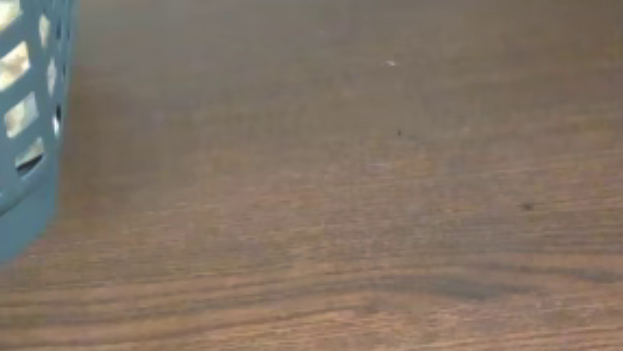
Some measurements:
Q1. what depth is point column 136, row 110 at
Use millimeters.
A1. 373 millimeters

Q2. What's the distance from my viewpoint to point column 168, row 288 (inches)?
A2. 11 inches

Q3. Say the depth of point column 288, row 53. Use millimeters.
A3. 413 millimeters

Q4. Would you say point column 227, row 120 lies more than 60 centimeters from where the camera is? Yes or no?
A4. no

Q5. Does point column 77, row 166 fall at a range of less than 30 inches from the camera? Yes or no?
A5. yes

